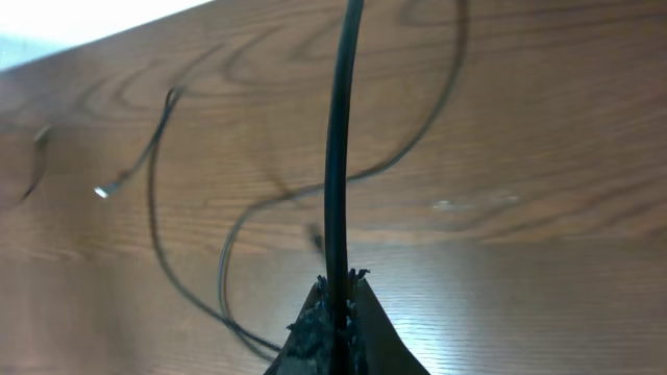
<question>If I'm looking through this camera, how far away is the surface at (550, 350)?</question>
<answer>About 334 mm</answer>
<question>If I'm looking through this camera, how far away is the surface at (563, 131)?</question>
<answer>About 331 mm</answer>
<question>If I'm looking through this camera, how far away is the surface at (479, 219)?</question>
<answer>About 356 mm</answer>
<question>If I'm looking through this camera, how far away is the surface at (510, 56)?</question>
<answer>About 347 mm</answer>
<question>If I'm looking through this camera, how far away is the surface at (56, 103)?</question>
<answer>About 567 mm</answer>
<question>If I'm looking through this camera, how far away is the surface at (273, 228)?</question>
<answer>About 434 mm</answer>
